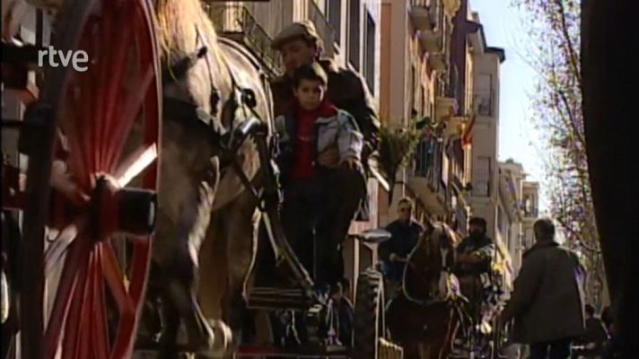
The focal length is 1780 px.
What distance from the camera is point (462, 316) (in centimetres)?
1711

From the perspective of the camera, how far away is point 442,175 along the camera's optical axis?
199 ft

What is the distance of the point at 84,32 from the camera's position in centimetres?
433

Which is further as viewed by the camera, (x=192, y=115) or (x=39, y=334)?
(x=192, y=115)

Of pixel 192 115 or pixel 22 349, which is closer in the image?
pixel 22 349

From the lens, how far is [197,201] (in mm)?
7090

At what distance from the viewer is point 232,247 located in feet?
28.0

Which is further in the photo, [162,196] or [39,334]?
[162,196]

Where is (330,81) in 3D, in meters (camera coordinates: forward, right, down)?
(10.31, 0.07, -0.57)

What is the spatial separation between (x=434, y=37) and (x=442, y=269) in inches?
1576

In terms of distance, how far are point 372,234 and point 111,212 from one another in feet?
24.0

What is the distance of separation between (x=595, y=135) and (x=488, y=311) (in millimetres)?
21491

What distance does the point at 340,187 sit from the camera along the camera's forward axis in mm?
10016

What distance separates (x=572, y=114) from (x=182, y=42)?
28.8m

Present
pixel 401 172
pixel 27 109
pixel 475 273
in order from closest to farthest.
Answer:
pixel 27 109, pixel 475 273, pixel 401 172

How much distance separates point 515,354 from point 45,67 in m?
21.8

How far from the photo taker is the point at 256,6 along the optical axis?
24688 millimetres

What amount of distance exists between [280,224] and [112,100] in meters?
4.84

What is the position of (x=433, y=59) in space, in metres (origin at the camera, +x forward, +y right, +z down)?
(59.62, 3.84, -4.02)

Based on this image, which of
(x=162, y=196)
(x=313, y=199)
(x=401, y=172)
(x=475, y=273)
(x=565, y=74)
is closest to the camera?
(x=162, y=196)

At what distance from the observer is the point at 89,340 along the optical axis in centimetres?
451

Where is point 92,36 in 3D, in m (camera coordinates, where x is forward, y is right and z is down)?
(4.41, -0.56, -0.36)

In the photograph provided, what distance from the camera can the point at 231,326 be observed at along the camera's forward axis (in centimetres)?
873
